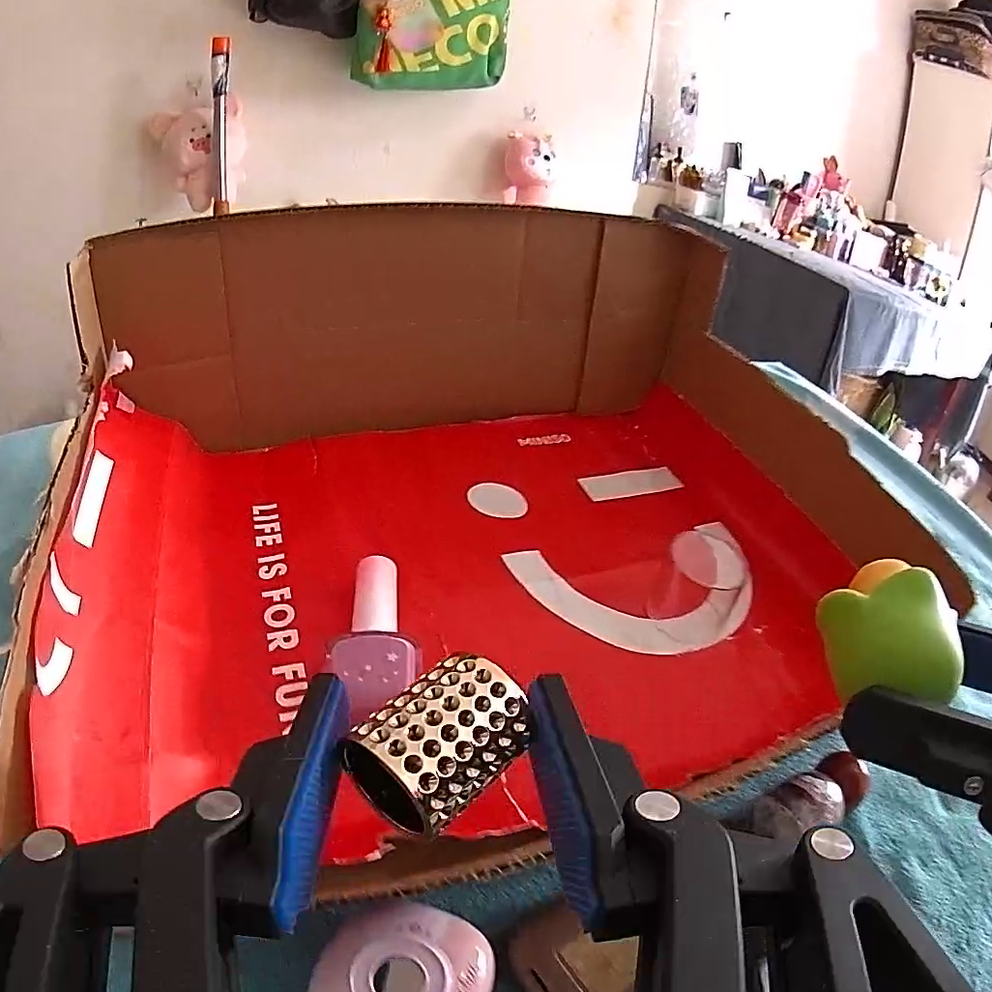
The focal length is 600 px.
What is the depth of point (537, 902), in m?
0.16
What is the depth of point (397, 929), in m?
0.14
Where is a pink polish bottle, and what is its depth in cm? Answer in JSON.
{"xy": [377, 662], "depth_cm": 20.3}
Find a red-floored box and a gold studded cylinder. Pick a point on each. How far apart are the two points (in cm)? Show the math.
Red-floored box: pixel (500, 400), depth ≈ 36.6 cm
Gold studded cylinder: pixel (457, 727), depth ≈ 10.1 cm
Offset in the image plane ≈ 12.6 cm
Depth offset = 36.6 − 10.1 = 26.5 cm
Total distance = √(offset in the image plane² + depth offset²) = √(12.6² + 26.5²) = 29.3 cm
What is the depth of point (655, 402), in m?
0.39
